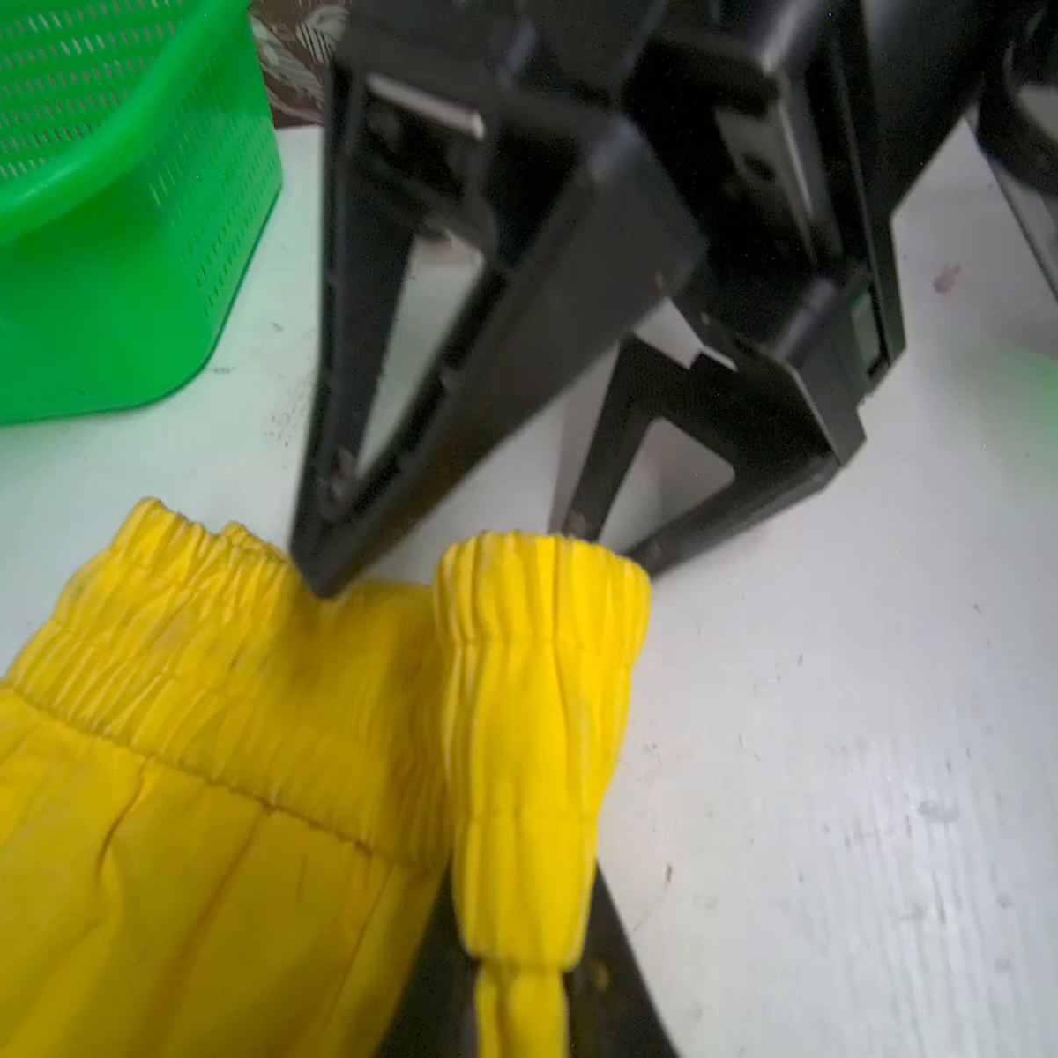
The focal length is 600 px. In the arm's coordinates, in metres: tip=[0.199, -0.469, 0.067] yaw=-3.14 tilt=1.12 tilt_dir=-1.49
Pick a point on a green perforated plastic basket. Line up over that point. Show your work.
Green perforated plastic basket: at (59, 170)
Spot straight below the gripper: (512, 859)
Offset right in the image ≈ -0.124 m
Offset up in the image ≈ 0.161 m
Image right, in the arm's axes = (cos(yaw), sin(yaw)) = (cos(-3.14), sin(-3.14)) = (-1.000, -0.002)
Image up, in the arm's axes = (-sin(yaw), cos(yaw)) = (0.002, -1.000)
Move = offset right × image right + offset up × image up = -0.124 × (-1.000, -0.002) + 0.161 × (0.002, -1.000) = (0.124, -0.161) m
New position = tip + move = (0.199, -0.469) + (0.124, -0.161) = (0.323, -0.630) m
Length of the move = √(0.124² + (-0.161)²) = 0.203 m
Lined up before moving (within 0.02 m)? 0.203 ≥ 0.02, so no
